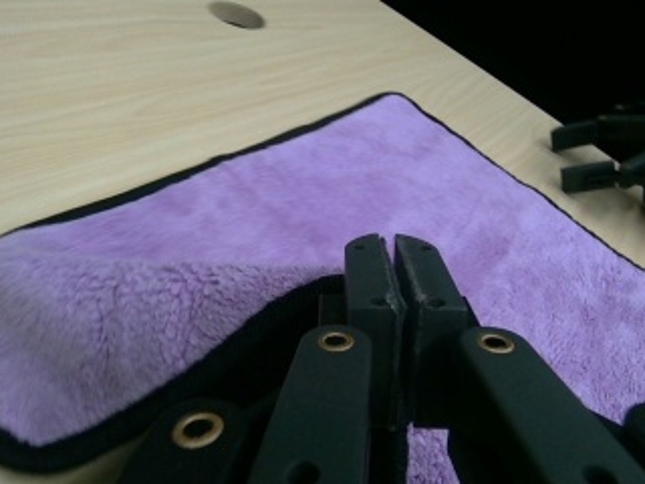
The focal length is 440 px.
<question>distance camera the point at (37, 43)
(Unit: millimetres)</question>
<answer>roughly 274 mm</answer>
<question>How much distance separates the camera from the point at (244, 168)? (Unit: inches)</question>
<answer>roughly 10.0 in</answer>
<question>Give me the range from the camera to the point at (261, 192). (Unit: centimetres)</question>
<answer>roughly 24.5 cm</answer>
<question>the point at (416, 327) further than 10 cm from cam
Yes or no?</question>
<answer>no</answer>
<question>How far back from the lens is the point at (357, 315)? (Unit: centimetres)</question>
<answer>roughly 8.0 cm</answer>
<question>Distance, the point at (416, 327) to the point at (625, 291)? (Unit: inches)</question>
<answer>roughly 11.3 in</answer>
